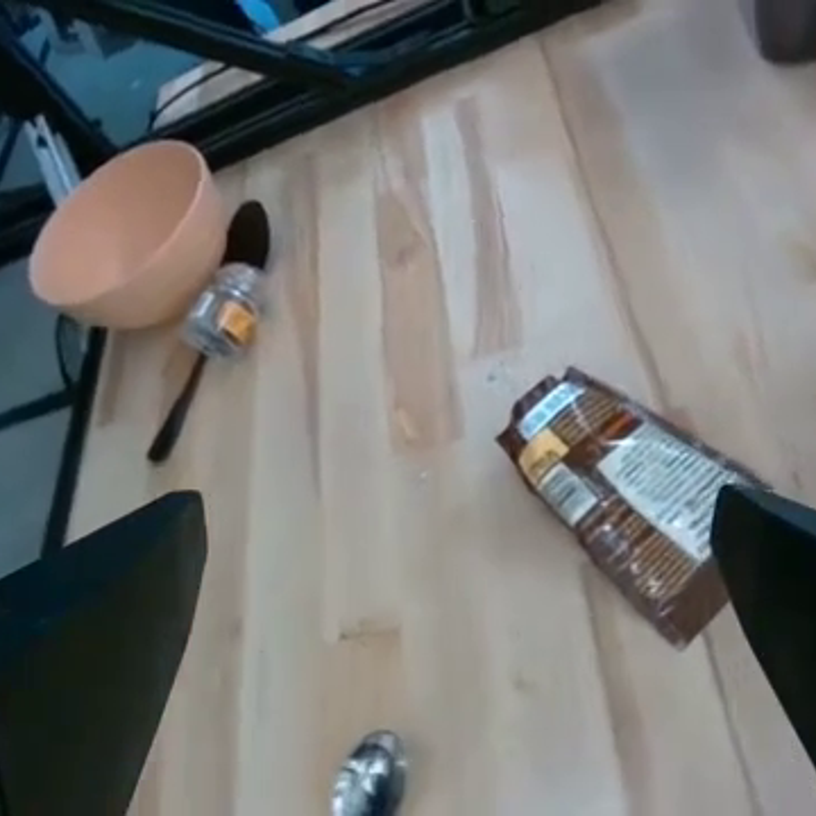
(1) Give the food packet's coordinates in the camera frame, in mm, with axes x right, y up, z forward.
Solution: (95, -31, 330)
